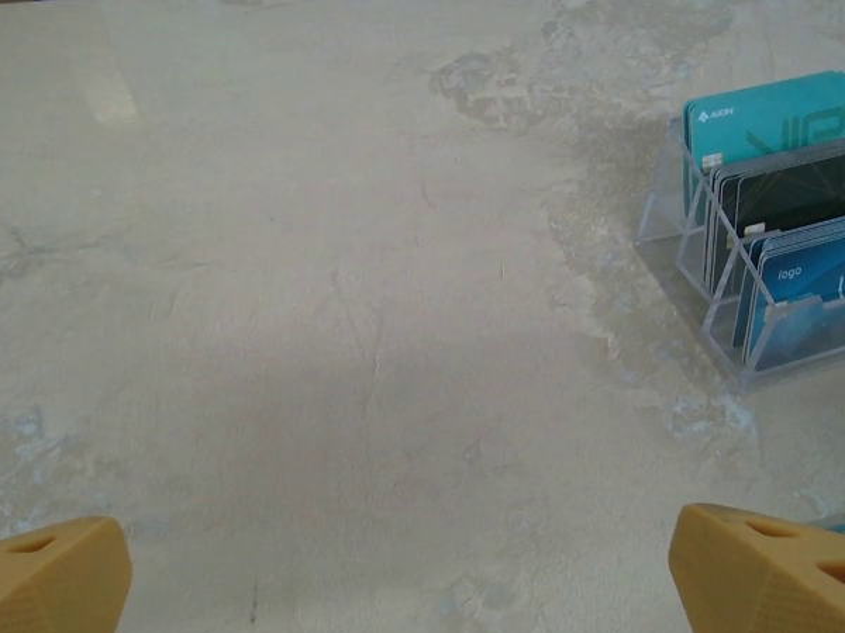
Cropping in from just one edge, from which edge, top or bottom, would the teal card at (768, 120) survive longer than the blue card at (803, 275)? bottom
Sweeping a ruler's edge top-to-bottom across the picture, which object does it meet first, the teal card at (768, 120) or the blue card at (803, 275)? the teal card
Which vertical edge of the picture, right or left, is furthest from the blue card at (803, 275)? left
